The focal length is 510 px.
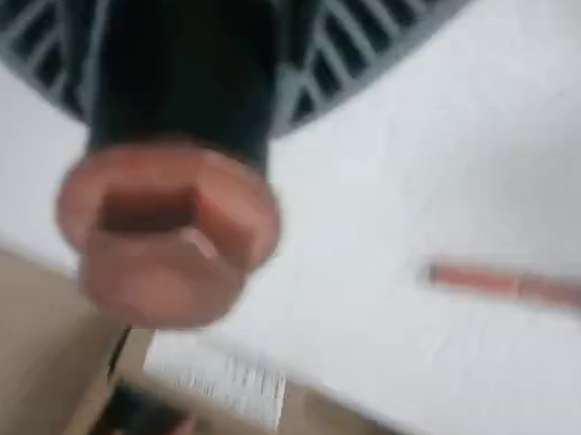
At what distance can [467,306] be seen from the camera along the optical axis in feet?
0.999

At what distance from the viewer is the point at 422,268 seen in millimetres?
319

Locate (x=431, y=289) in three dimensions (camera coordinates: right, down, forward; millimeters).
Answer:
(87, 45, 313)

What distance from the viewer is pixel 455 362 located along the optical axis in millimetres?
290

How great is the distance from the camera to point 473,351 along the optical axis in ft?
0.957

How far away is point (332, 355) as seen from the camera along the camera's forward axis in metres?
0.299

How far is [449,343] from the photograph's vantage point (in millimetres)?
295

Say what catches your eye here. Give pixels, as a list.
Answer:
- black sleeve (185, 62)

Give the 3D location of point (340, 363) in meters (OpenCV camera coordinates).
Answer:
(0.029, 0.085, 0.296)

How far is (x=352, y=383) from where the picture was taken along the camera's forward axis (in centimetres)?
28.9

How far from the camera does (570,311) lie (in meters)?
0.295
